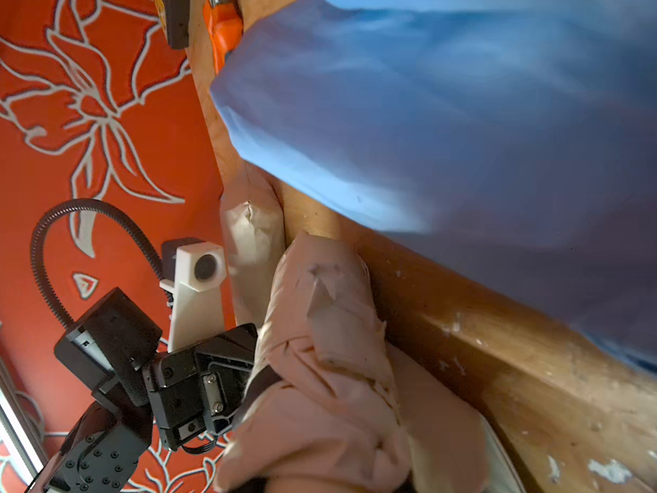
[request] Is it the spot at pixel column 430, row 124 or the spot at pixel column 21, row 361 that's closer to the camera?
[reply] The spot at pixel column 430, row 124
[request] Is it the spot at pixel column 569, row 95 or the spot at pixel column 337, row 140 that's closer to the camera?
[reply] The spot at pixel column 569, row 95
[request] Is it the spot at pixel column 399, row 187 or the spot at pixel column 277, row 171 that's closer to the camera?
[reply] The spot at pixel column 399, row 187
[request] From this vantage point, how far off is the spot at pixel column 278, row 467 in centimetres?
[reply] 7.2 cm
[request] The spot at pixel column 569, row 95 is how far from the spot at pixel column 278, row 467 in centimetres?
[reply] 8.8 cm
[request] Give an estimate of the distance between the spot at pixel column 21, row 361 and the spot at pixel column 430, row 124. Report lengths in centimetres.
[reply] 71.8 cm
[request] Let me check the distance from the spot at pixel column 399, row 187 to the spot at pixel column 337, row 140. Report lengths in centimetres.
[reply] 2.3 cm
